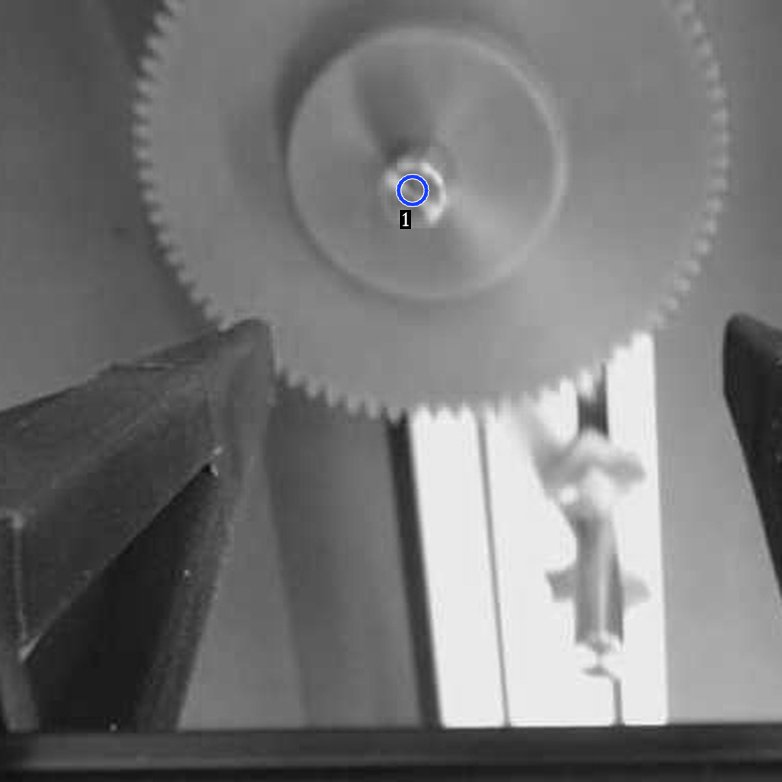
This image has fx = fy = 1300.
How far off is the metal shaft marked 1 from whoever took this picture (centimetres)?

23.5 cm

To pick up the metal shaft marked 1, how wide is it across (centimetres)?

1.1 cm

